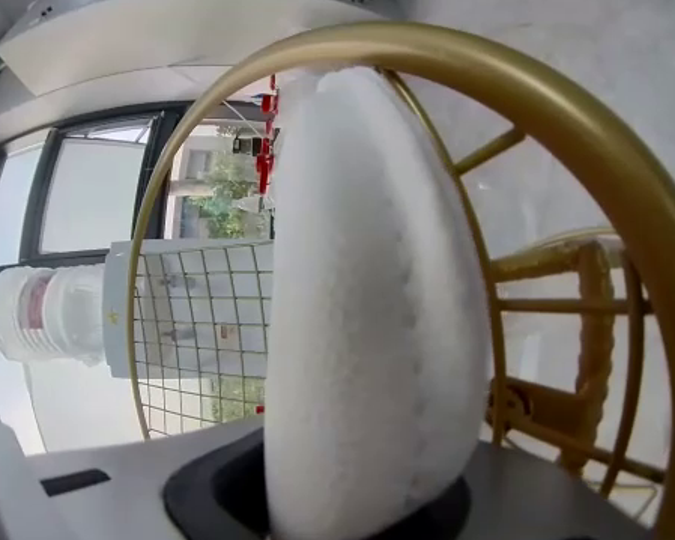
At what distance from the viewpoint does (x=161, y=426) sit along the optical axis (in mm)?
817

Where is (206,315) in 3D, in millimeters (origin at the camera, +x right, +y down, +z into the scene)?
(-269, 88, 415)

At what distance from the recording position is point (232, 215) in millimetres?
1440

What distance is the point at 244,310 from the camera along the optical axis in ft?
1.443

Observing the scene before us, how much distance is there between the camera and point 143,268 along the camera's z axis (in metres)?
0.364

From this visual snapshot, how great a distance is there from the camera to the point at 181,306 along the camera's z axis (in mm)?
383

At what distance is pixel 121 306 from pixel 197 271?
7.04 inches

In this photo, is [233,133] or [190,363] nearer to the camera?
[190,363]

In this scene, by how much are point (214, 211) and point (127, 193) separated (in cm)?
55.8

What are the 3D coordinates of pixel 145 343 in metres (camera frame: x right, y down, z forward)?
(-0.349, 0.125, 0.314)

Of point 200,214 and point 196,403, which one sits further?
point 200,214

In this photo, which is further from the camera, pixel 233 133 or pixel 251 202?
pixel 233 133

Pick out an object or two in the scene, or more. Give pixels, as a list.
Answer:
- cushion (370,315)

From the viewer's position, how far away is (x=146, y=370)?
13.21 inches

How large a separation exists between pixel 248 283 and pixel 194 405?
38.46 inches

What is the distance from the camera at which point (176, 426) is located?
2.780 ft

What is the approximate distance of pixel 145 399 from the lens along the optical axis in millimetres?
800

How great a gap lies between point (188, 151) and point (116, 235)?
2.221 ft
